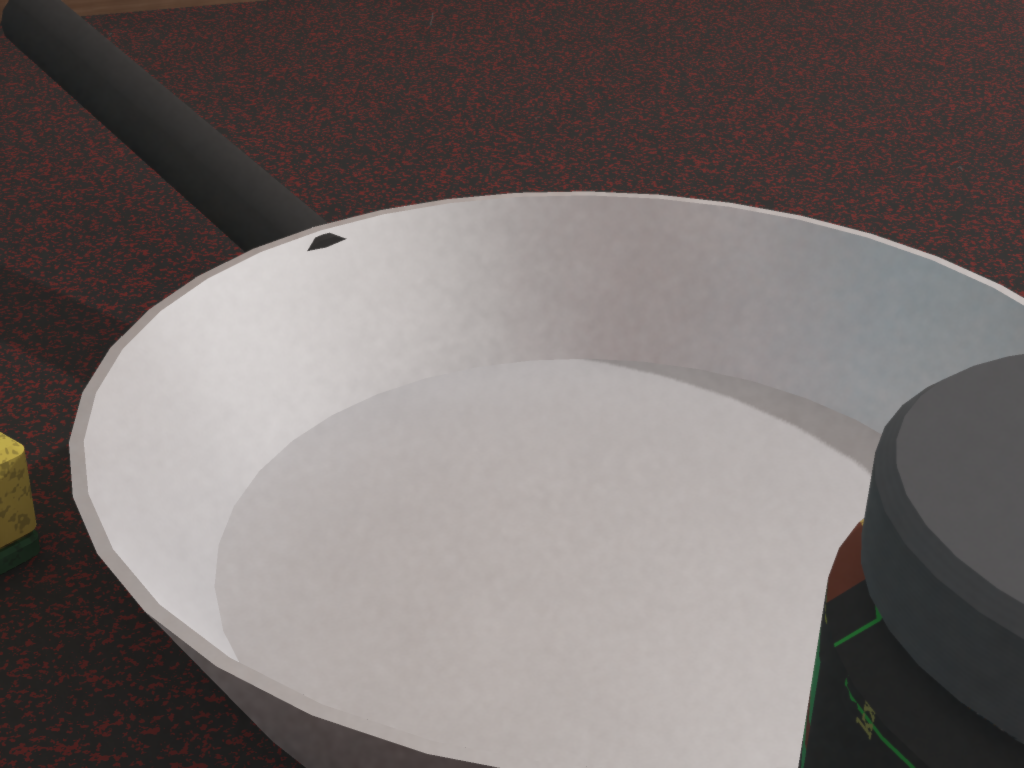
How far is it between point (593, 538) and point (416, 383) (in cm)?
8.6

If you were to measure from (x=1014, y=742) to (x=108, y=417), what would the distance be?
9.21 inches

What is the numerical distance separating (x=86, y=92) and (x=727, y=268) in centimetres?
20.7

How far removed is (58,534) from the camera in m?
0.364

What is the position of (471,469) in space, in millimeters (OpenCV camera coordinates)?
(-10, 22, 386)

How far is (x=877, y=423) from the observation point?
40.8cm

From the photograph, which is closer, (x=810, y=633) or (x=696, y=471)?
(x=810, y=633)

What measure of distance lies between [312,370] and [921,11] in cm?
49.8

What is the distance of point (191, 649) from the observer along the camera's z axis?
26.4cm

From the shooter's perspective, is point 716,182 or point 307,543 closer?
point 307,543

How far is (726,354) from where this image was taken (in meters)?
0.433

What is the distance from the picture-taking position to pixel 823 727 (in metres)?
0.171

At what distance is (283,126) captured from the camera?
61.2 centimetres

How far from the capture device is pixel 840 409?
0.416 m

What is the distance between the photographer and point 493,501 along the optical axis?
0.374m

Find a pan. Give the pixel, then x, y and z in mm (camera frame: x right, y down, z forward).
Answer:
(497, 451), at (-4, 18, 394)

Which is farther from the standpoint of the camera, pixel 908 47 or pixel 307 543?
pixel 908 47

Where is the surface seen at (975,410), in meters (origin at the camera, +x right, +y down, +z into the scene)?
(0.053, 0.003, 0.172)
